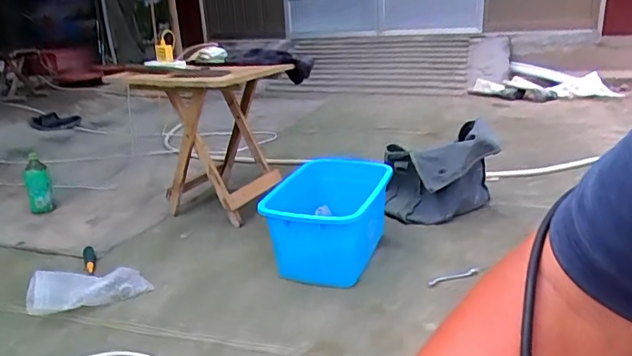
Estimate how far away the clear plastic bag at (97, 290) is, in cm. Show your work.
Edges: (26, 293), (154, 287)
Actual size ~ 31.5 cm
Apparent size = sqrt((154 - 26)**2 + (293 - 287)**2) = 128 px
Focal length ~ 500 px
Distance = focal length * actual size / apparent size = 500 * 31.5 / 128 = 123.0 cm
